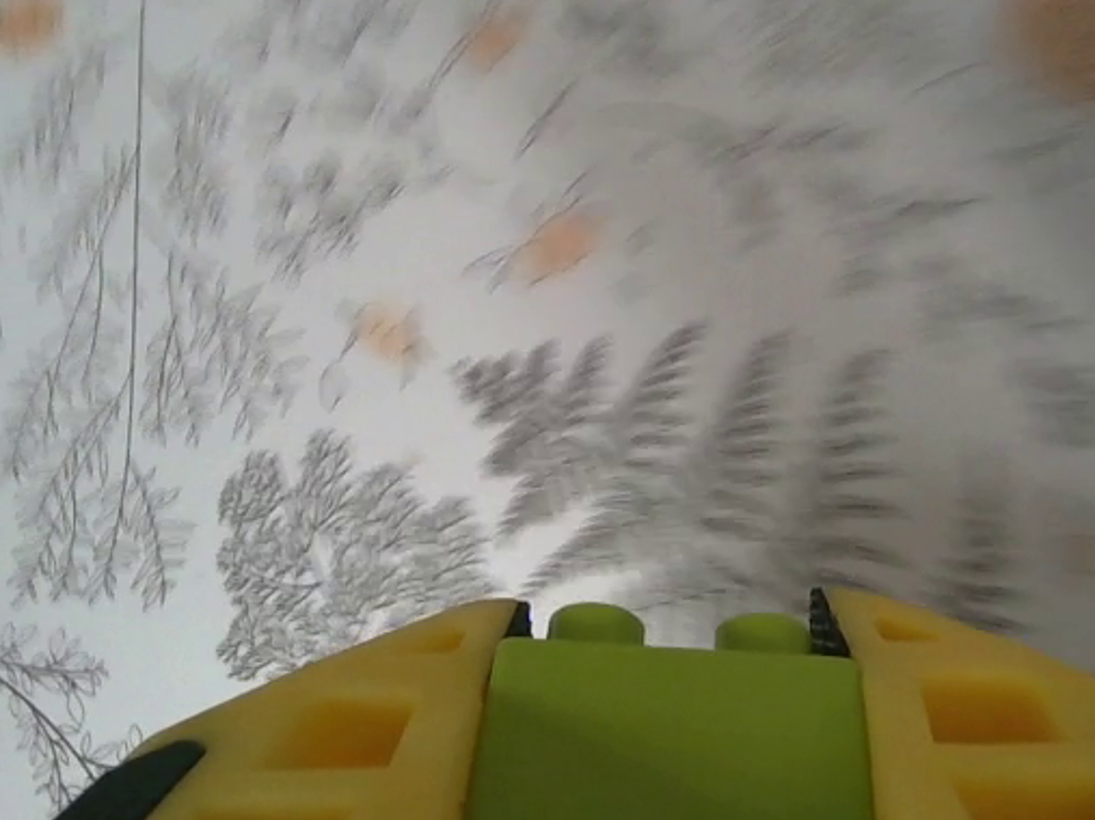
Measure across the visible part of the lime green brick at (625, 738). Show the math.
Real size ~ 3.0 cm
Edge pixels: (480, 738), (864, 738)
Size in pixels = 864 - 480 = 384 px
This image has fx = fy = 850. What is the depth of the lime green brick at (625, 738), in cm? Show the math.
Distance = focal length * real size / size in pixels = 850 * 3.0 / 384 = 6.6 cm
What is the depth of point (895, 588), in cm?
16.3
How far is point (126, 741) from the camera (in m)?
0.172
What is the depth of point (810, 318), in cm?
18.0
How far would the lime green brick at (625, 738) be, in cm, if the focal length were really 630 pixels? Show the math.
Distance = focal length * real size / size in pixels = 630 * 3.0 / 384 = 4.9 cm
